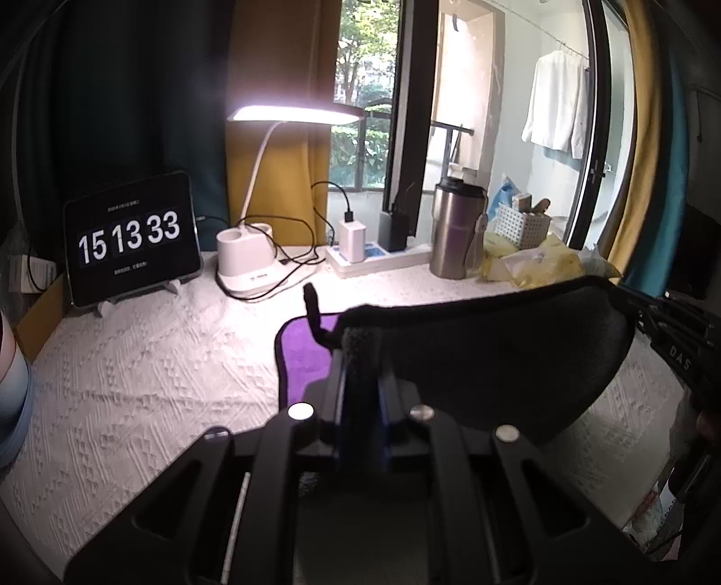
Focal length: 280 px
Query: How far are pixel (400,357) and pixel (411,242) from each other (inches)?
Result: They're about 16.3 in apart.
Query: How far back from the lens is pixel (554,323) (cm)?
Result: 15.8 cm.
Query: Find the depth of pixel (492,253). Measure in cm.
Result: Roughly 44.6 cm from the viewpoint.
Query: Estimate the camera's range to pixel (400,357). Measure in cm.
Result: Approximately 13.6 cm.
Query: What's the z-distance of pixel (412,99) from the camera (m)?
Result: Depth: 0.480 m.
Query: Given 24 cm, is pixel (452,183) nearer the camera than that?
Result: no
